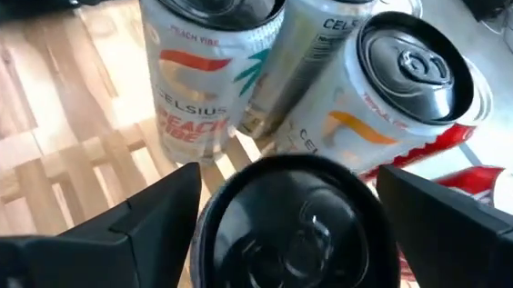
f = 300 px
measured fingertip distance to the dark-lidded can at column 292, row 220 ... 2.9 centimetres
